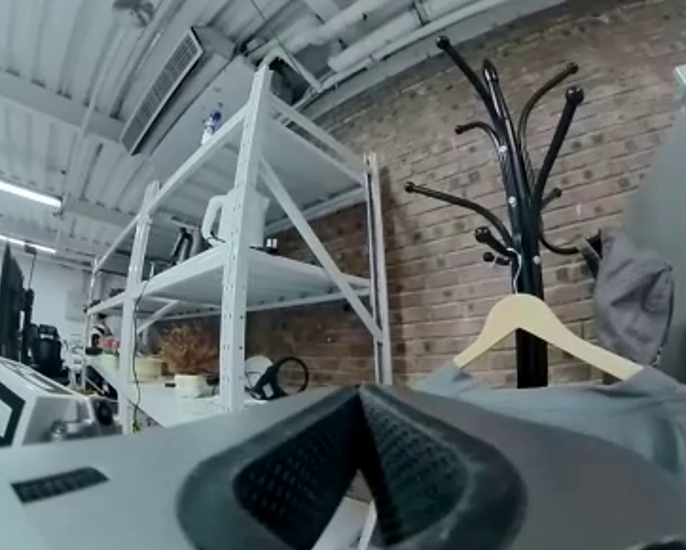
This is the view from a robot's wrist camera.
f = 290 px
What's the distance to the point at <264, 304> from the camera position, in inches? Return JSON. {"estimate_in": 61.2}
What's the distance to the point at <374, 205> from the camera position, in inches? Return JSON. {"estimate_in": 45.7}
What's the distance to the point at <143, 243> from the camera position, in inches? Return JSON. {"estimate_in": 51.0}
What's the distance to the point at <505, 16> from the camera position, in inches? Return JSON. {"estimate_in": 36.6}
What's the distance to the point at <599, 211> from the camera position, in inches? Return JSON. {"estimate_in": 28.1}
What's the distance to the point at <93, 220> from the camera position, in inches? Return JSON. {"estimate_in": 133.9}
